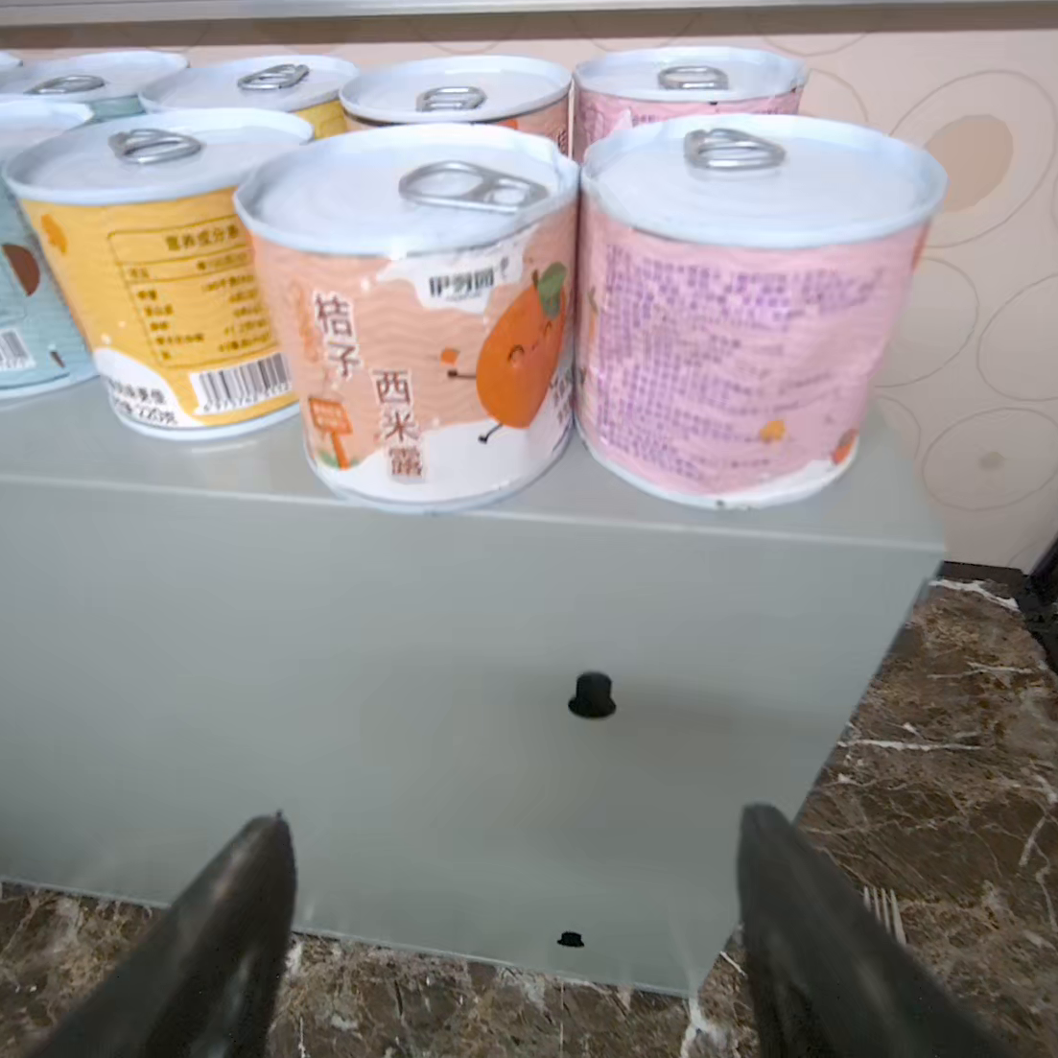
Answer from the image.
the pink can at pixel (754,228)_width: 6 centimeters
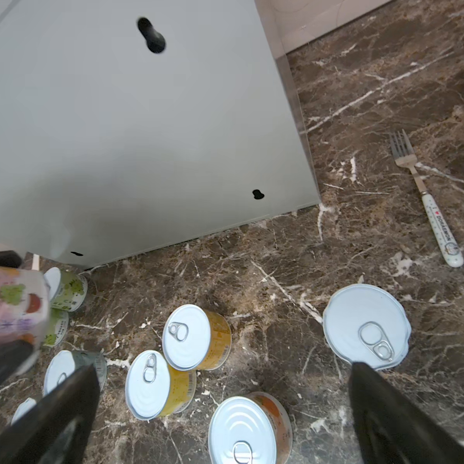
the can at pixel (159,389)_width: 9 centimeters
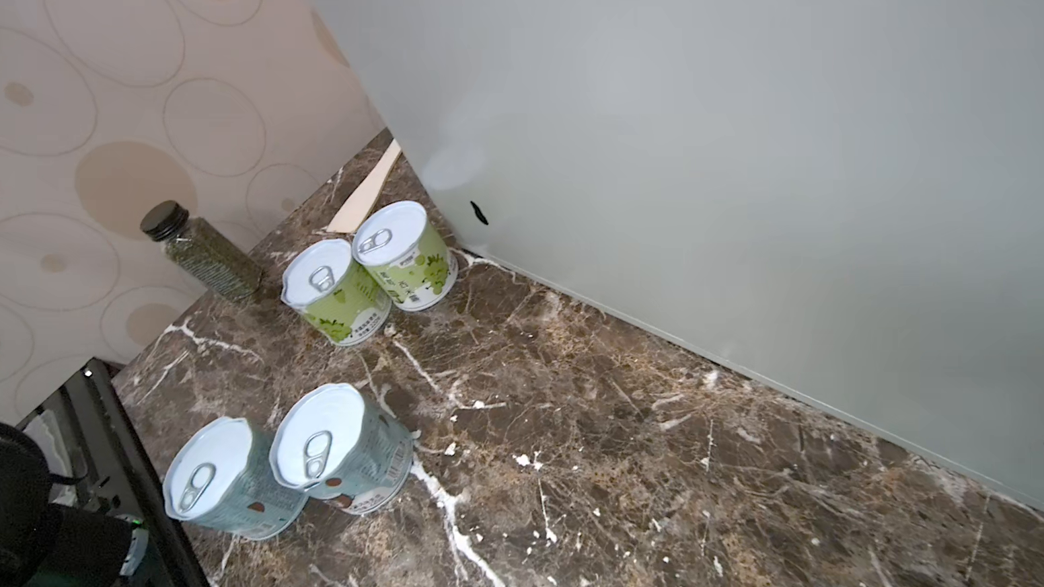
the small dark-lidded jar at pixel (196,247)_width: 5 centimeters
